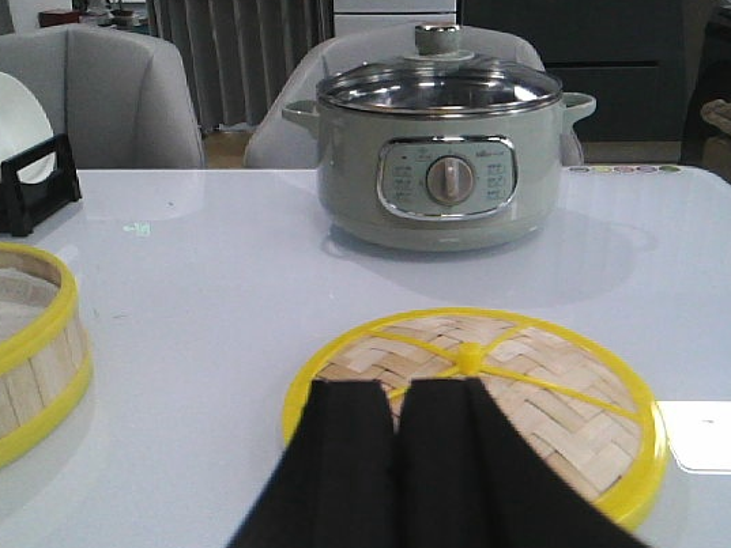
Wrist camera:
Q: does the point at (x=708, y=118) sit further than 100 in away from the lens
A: No
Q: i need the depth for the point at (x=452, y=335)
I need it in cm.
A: Approximately 43.4 cm
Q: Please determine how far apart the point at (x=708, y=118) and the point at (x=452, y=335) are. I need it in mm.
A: Approximately 1431 mm
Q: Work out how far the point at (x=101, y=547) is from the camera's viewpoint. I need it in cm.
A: Approximately 33.9 cm
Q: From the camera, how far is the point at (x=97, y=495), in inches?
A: Approximately 14.6 in
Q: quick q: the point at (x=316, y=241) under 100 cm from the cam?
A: Yes
